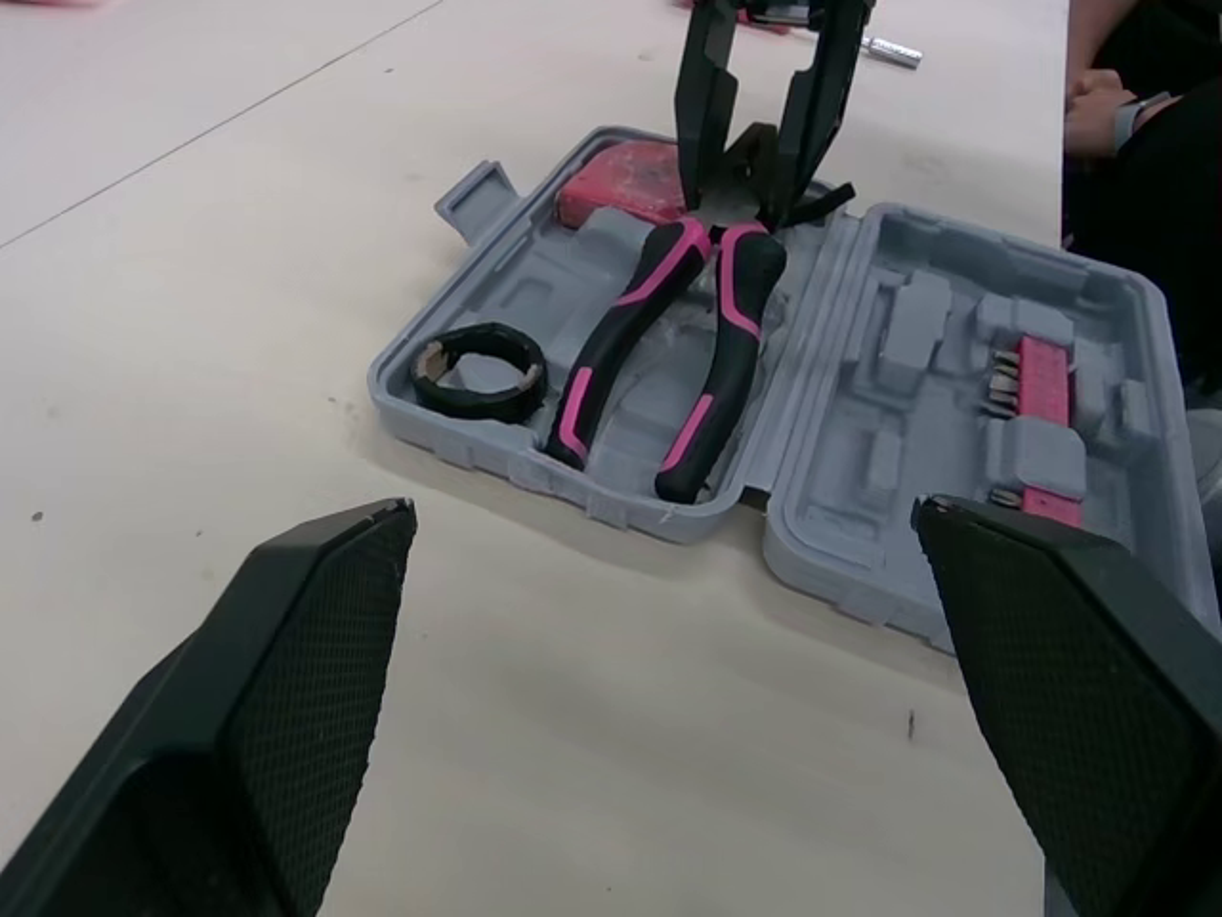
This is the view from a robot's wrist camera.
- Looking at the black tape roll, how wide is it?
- 4.2 centimeters
